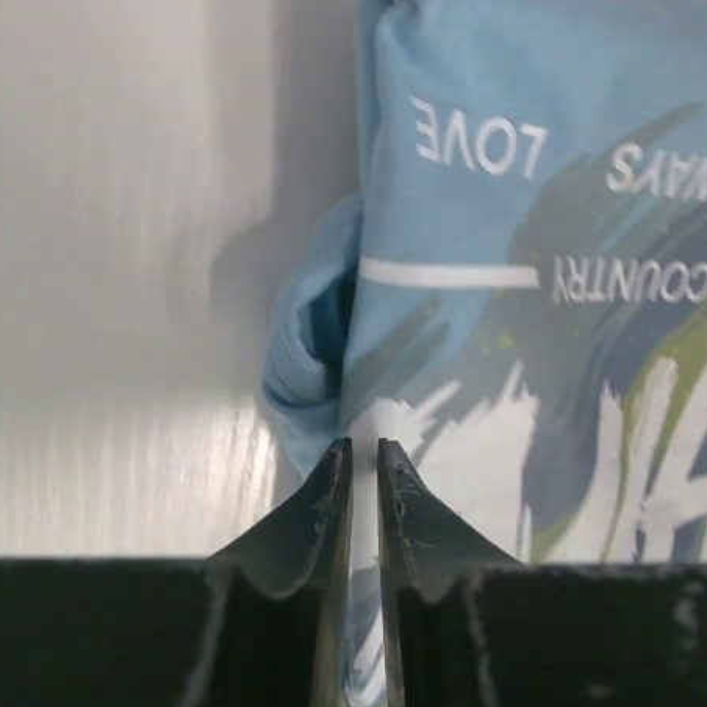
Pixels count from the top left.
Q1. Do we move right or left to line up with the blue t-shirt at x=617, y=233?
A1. My answer: right.

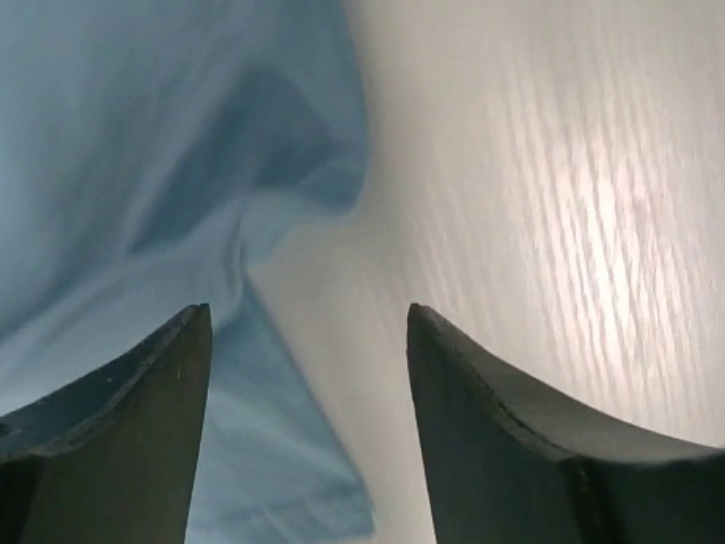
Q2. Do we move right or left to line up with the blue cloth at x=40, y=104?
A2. My answer: left.

